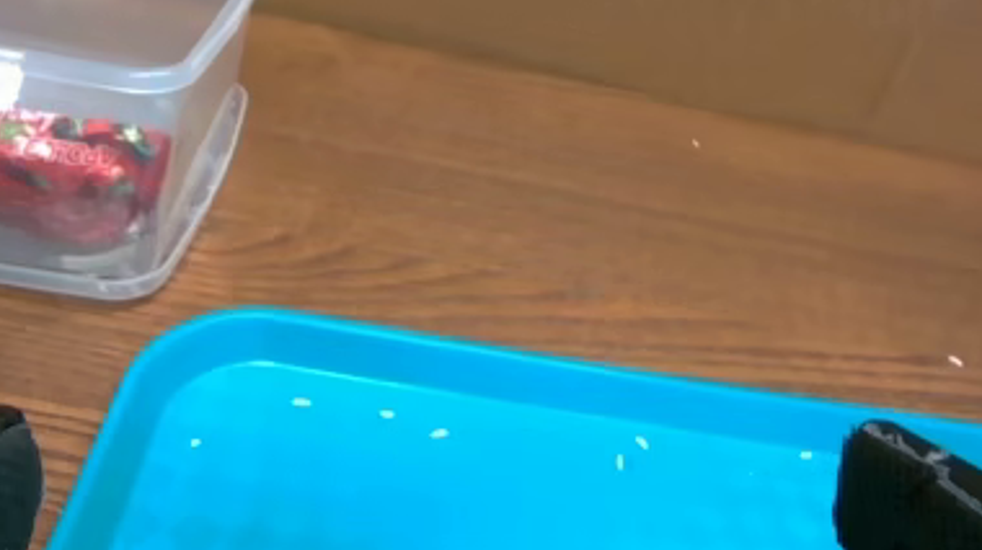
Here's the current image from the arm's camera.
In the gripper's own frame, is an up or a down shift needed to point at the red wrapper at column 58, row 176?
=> down
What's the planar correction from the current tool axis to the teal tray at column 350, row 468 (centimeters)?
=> left 3.1 cm; down 15.2 cm
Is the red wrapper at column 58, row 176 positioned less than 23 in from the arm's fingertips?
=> yes
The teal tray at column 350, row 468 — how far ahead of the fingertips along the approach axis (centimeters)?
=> 14.2 cm
